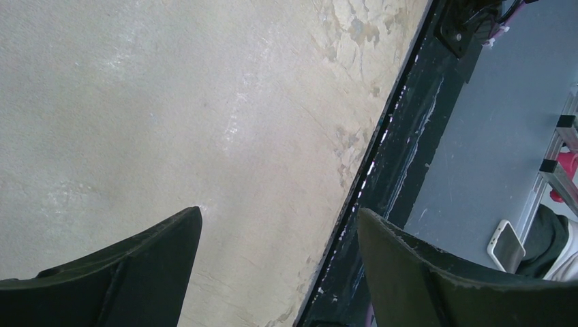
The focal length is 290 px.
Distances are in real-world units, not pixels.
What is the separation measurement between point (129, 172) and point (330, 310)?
0.30 m

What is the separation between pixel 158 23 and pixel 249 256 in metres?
0.23

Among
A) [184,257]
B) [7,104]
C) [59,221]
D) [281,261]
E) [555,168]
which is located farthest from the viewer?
[555,168]

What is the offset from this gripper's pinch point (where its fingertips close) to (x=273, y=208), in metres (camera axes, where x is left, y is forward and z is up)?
(0.013, 0.167, -0.023)

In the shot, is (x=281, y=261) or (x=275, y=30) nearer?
(x=275, y=30)

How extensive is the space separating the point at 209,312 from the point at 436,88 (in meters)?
0.41

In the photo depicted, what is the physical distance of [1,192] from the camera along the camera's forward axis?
197 millimetres

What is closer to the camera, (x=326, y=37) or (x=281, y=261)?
(x=326, y=37)

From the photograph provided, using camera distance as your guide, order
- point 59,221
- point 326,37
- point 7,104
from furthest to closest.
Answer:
point 326,37, point 59,221, point 7,104

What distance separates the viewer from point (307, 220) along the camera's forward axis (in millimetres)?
344

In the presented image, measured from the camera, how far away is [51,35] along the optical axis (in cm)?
19.6

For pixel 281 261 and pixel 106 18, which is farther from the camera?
pixel 281 261

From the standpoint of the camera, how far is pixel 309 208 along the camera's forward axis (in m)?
0.34

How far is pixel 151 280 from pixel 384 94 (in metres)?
0.35

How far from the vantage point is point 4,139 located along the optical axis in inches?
7.61

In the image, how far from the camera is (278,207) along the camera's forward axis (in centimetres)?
31.9

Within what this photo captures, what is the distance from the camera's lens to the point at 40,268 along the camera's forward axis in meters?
0.22

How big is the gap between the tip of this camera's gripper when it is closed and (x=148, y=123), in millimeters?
152

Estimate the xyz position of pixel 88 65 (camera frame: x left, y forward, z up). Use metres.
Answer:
(0.147, 0.209, 0.072)

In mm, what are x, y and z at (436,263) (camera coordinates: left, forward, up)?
(-39, 78, -27)

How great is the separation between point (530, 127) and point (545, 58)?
13.6cm

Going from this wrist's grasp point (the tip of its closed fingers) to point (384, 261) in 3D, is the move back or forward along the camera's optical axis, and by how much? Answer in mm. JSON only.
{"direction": "back", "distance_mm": 43}

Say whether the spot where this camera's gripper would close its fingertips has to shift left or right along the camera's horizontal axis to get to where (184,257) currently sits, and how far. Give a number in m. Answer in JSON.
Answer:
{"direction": "left", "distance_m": 0.039}

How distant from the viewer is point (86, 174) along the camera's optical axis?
221mm

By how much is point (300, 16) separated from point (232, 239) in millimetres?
234

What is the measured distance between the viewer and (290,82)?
0.30 meters

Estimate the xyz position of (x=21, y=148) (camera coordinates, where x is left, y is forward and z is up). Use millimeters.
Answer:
(185, 198, 11)
